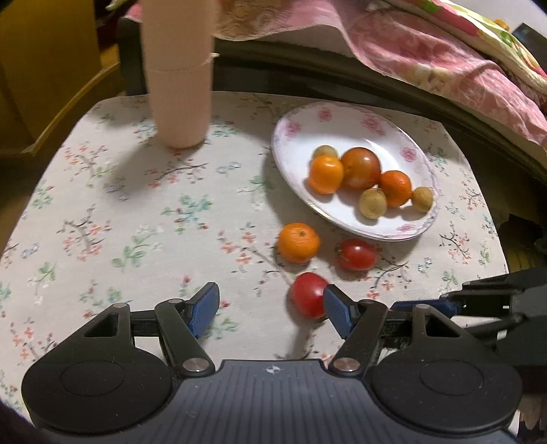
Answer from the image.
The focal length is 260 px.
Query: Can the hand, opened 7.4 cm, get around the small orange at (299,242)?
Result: Yes
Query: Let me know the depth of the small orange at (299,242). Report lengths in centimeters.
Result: 19.0
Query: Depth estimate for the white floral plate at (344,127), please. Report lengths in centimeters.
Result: 28.1
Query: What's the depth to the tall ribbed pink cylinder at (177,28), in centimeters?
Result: 13.0
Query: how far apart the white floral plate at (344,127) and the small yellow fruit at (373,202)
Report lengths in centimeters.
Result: 12.0
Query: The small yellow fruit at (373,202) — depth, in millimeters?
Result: 213
